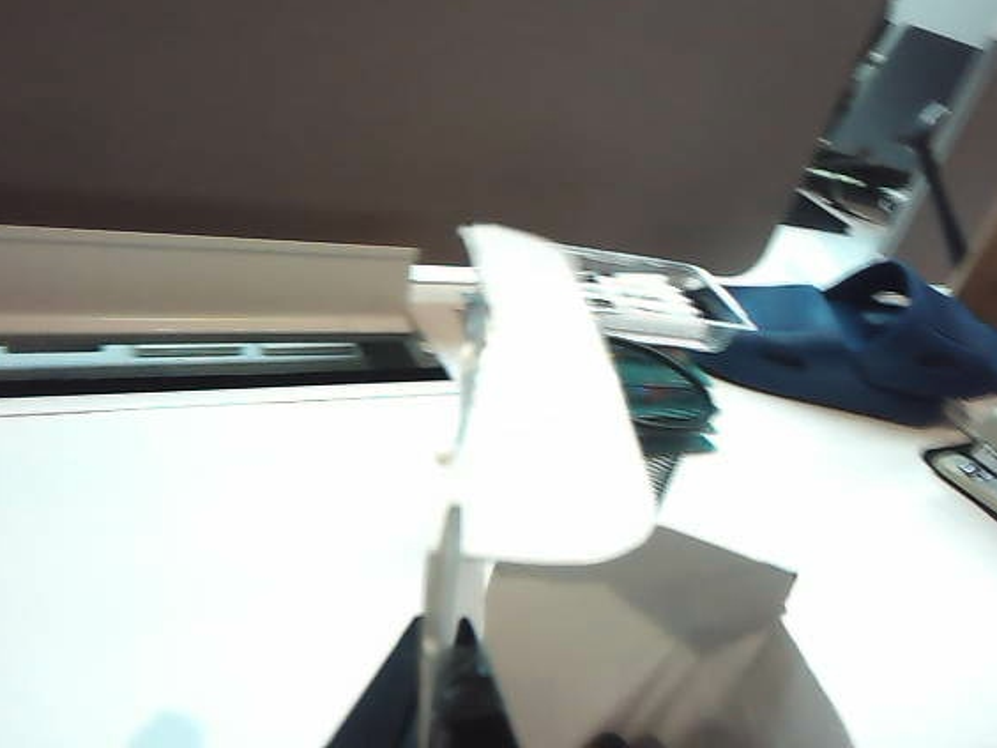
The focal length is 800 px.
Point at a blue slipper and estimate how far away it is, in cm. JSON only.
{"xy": [877, 345], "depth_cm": 67.7}
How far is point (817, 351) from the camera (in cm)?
67.9
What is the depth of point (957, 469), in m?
0.644
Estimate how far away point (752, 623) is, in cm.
21.6
